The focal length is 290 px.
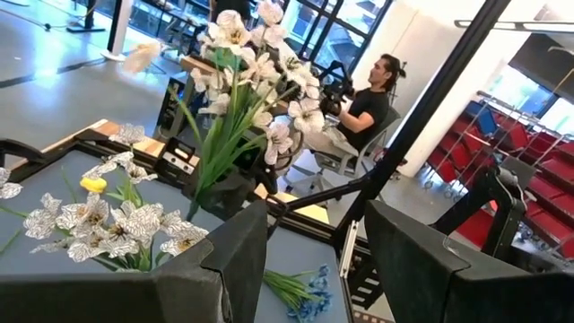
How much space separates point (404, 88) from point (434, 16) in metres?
1.022

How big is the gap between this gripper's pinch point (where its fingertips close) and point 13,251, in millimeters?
564

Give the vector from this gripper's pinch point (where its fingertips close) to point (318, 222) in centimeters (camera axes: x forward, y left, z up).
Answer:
(78.2, -7.8, -16.1)

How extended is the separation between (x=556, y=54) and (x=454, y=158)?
6.284 ft

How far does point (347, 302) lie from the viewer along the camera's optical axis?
0.682 metres

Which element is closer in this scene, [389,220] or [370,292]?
[389,220]

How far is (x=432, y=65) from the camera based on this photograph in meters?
4.201

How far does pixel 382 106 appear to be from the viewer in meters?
2.159

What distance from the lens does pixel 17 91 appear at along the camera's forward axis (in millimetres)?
2061

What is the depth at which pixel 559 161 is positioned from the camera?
11.733 ft

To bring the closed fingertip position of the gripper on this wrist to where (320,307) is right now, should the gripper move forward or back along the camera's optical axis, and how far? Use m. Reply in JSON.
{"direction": "forward", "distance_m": 0.474}

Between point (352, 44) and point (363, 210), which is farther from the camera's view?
point (352, 44)

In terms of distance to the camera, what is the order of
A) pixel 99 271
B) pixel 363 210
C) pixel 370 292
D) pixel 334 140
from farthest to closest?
1. pixel 334 140
2. pixel 370 292
3. pixel 363 210
4. pixel 99 271

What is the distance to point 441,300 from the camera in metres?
0.061

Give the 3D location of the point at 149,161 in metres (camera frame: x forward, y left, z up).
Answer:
(0.771, 0.375, 0.009)

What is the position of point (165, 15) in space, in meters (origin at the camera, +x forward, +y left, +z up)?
(3.802, 1.645, 1.962)

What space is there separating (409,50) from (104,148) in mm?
4413

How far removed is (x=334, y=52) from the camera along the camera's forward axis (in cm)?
422.8

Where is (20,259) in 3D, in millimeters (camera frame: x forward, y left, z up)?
(440, 413, -146)

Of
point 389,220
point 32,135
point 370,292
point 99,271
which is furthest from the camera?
point 32,135

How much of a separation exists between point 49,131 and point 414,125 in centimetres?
219.9

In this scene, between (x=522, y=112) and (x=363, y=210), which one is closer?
(x=363, y=210)

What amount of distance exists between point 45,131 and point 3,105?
1.161 feet

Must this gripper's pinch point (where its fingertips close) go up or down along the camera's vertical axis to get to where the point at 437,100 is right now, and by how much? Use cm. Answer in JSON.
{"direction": "up", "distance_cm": 16.7}

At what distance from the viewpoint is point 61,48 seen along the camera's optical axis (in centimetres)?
293.9

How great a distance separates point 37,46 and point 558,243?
5.997 metres

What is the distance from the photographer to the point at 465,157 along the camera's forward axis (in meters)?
4.175
